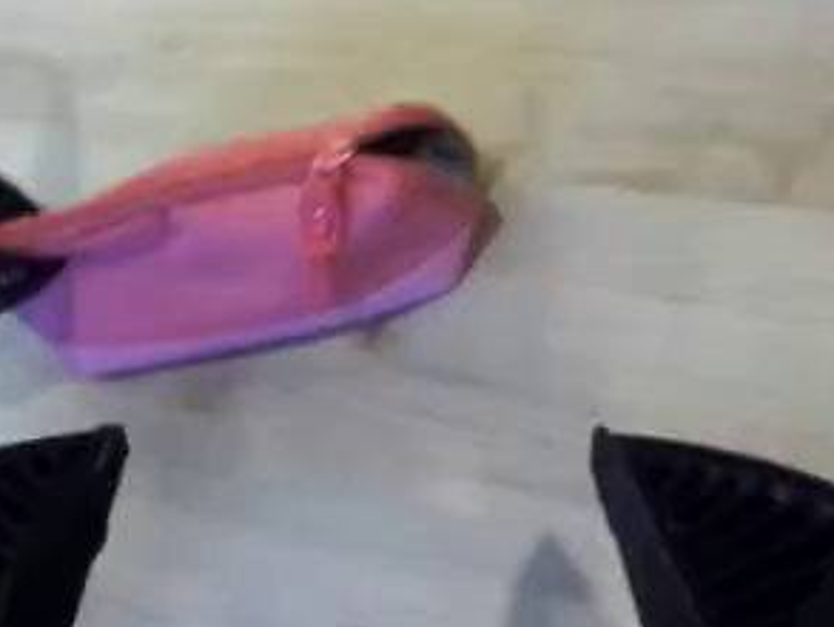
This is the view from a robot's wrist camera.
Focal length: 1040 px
What's the z-distance of the pink bag @ column 294, row 232 from the camera, in centimetres? Tell me briefly.

That's 41.7 cm.

What's the span of the pink bag @ column 294, row 232 along its longest direction, in centimetres? Tell me briefly.

I'd put the pink bag @ column 294, row 232 at 20.9 cm.

